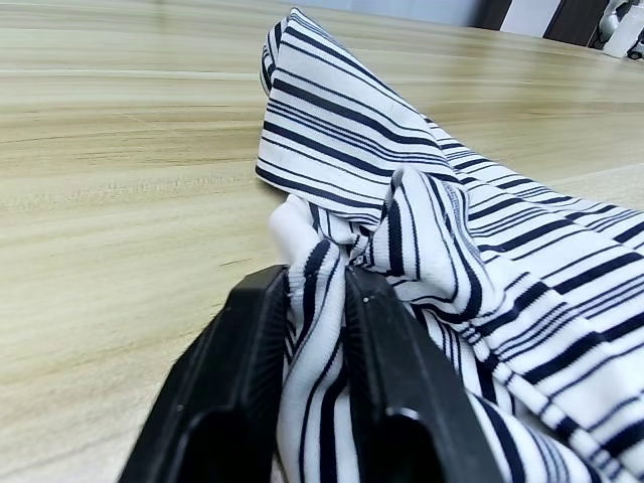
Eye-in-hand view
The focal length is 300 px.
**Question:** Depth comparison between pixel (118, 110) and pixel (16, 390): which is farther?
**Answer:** pixel (118, 110)

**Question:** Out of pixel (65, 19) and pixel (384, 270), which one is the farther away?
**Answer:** pixel (65, 19)

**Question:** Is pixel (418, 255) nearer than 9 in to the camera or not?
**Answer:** yes

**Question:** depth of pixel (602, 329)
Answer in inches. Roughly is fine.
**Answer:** about 4 in

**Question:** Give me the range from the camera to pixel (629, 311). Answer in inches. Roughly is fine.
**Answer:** about 4 in

